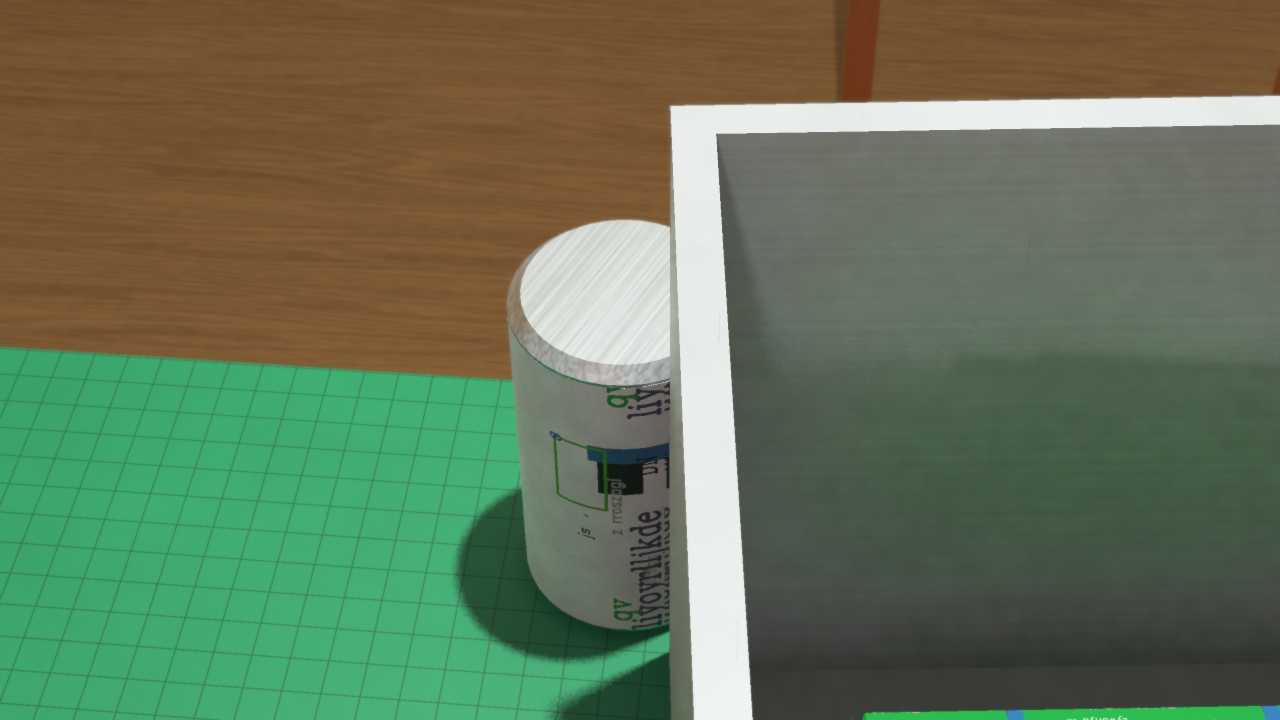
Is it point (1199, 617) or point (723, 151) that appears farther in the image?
point (1199, 617)

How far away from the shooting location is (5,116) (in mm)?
1885

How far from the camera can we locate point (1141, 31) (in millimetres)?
1958

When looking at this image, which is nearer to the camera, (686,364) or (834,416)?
(686,364)

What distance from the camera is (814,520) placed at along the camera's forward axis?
0.563 m

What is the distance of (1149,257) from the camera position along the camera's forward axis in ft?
1.608

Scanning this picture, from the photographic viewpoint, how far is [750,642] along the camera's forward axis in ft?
1.988

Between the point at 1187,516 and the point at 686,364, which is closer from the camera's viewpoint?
the point at 686,364

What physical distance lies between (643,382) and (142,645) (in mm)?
198

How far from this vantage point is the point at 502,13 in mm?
1987

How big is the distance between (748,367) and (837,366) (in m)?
0.023

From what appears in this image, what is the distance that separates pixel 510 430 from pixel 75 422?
5.96 inches

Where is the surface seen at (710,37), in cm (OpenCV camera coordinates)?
(6.9, -31.6, 195.8)

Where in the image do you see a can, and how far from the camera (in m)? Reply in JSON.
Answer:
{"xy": [596, 420], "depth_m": 0.556}

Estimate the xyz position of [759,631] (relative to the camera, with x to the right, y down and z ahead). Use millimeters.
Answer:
(36, 82, 602)

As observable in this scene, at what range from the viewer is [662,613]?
0.623 meters

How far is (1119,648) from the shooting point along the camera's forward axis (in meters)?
0.611

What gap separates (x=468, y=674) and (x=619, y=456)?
102 mm
